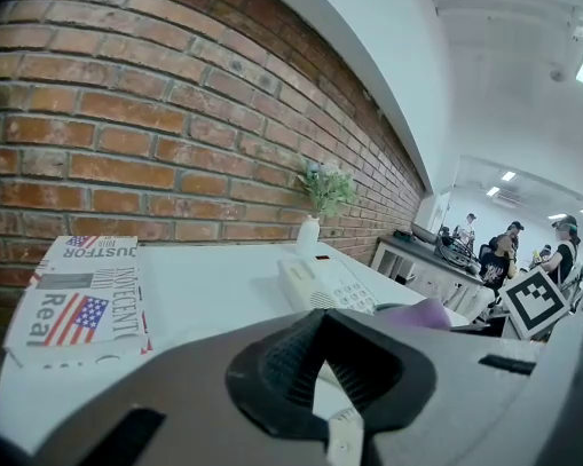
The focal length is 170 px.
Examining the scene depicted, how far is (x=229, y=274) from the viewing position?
1.180 ft

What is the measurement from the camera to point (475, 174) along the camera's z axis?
9.239ft

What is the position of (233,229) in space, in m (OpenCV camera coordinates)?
(-0.164, -0.009, 0.485)

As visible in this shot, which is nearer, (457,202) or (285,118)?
(285,118)

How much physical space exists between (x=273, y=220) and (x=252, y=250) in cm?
12.0

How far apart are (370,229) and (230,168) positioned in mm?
976

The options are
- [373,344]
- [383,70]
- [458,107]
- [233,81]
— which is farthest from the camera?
[458,107]

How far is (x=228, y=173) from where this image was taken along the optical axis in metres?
0.418

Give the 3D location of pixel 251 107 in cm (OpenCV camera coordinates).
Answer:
(-11.1, -31.4, 37.9)

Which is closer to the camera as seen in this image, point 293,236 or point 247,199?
point 247,199

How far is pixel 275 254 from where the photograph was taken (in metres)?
0.512

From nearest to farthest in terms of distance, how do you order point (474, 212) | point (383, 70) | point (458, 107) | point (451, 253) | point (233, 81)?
point (233, 81) < point (383, 70) < point (451, 253) < point (458, 107) < point (474, 212)

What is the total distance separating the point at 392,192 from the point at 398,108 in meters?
0.702

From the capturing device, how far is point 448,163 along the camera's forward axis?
167.2 cm

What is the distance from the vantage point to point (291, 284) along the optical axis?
286 millimetres

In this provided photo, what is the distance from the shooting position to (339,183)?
514 mm

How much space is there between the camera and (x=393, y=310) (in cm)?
22.0

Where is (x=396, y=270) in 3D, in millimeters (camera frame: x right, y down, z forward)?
(1425, 539, 2072)

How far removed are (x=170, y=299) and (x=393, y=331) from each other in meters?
0.304

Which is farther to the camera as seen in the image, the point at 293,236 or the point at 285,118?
the point at 293,236

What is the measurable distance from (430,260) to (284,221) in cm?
109.7

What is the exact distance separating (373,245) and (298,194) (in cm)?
93.1

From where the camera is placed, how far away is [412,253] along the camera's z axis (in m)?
1.075
